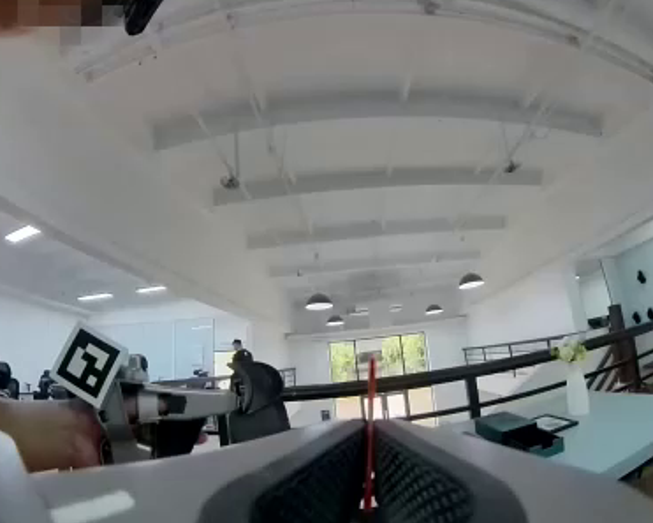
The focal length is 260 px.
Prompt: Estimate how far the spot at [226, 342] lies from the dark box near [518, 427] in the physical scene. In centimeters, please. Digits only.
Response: 624.7

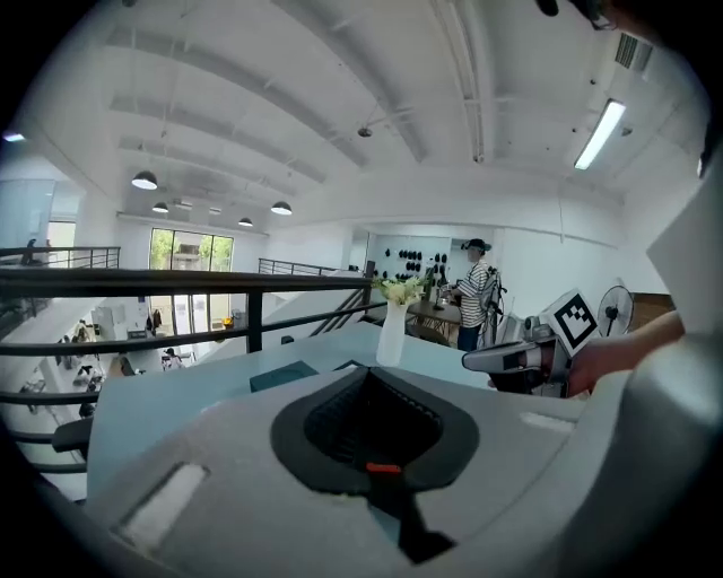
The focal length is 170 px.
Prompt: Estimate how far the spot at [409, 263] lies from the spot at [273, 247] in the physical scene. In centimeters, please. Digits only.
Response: 537.9

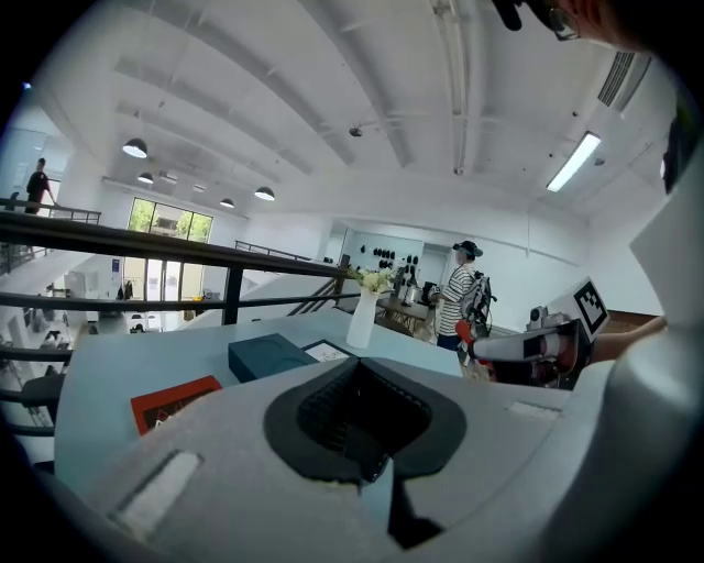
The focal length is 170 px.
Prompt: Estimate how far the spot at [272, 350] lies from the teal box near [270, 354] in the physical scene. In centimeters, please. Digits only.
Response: 1.9

